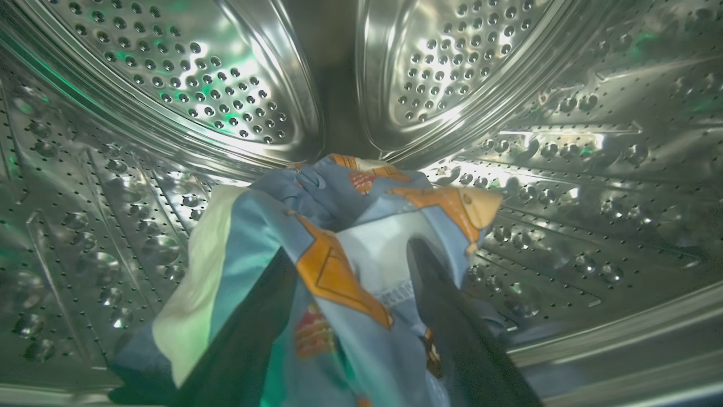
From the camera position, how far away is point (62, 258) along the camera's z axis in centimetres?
17.6

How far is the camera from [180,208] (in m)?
0.24

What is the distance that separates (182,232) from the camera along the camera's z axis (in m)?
0.24

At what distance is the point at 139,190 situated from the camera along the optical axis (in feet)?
0.75

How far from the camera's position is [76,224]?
191 millimetres

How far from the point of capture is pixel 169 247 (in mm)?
227
